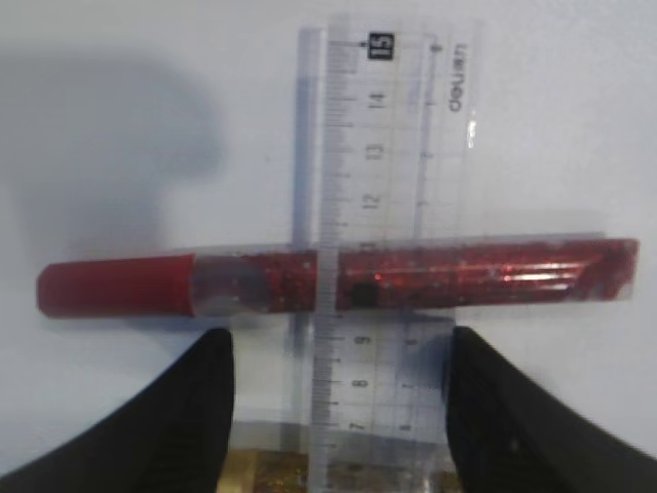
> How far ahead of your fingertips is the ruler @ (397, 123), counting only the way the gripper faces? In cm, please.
1.2cm
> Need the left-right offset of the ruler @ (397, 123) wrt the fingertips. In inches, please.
right by 0.5in
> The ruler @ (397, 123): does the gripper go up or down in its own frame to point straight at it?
up
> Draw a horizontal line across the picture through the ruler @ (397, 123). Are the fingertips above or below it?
below
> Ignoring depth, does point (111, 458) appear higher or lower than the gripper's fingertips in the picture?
lower
